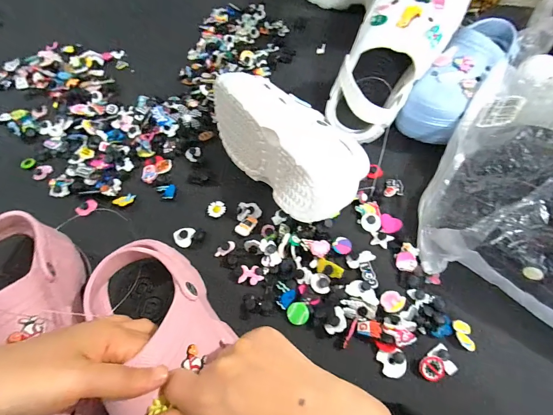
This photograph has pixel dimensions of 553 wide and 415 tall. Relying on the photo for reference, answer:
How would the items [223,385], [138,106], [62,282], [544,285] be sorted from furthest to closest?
[138,106] > [62,282] > [544,285] > [223,385]

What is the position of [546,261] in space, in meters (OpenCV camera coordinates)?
(0.254, 0.050, 0.273)

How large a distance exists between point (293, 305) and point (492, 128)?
319mm

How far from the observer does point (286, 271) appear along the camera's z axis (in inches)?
14.05

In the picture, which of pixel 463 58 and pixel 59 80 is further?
pixel 59 80

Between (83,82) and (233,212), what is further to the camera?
(83,82)

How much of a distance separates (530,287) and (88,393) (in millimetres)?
385

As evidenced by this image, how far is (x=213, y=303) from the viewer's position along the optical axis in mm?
354

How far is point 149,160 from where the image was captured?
18.64 inches

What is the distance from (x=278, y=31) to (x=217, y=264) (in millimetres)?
538

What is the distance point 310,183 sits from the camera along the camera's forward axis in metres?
0.324

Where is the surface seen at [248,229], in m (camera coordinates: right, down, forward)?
(-0.036, 0.029, 0.393)

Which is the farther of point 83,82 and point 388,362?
point 83,82

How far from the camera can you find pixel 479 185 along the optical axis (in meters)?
0.316

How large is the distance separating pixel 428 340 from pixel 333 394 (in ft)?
0.576

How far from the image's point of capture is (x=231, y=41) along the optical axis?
64.2 cm

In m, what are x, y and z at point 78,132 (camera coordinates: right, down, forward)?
(-0.330, -0.125, 0.516)

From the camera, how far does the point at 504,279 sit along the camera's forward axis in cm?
30.4

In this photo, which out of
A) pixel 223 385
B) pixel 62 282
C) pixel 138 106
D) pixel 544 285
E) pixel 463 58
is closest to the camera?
pixel 223 385

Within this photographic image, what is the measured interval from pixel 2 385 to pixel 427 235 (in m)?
0.377

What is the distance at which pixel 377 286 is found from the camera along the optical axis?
338 millimetres

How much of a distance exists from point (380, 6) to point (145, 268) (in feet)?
1.401

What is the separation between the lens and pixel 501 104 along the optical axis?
382mm
